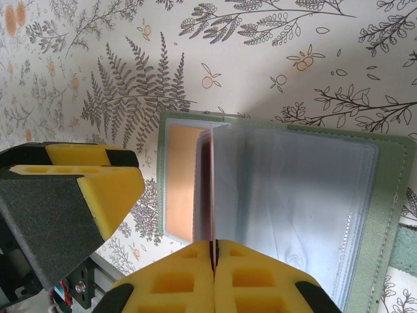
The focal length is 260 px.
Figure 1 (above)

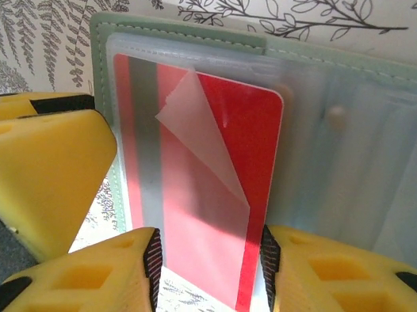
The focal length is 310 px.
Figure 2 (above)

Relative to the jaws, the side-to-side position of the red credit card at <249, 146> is 1.0 centimeters to the right.
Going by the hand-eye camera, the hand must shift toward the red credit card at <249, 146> up.
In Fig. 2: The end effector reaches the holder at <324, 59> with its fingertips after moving 2.7 centimeters to the right, 5.4 centimeters up and 0.4 centimeters forward.
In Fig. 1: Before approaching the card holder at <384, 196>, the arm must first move 8.3 centimeters to the right and 0.3 centimeters up.
